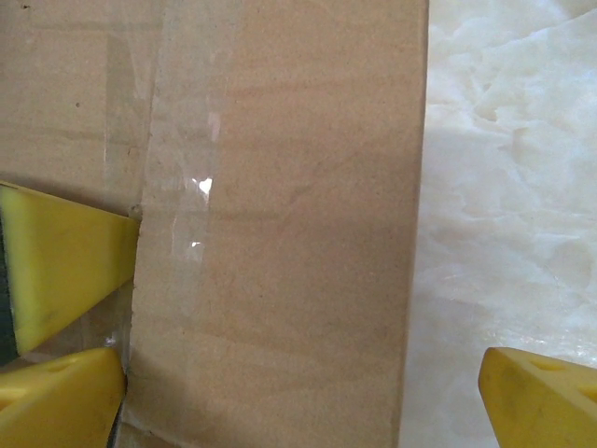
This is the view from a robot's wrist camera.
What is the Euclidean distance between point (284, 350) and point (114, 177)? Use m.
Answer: approx 0.071 m
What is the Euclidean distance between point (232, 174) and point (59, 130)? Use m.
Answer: approx 0.068 m
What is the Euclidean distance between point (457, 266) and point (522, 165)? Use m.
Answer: approx 0.070 m
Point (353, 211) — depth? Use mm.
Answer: It's about 76 mm away.
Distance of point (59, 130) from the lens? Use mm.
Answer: About 113 mm.
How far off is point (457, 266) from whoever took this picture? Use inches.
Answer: 8.5 in or so.
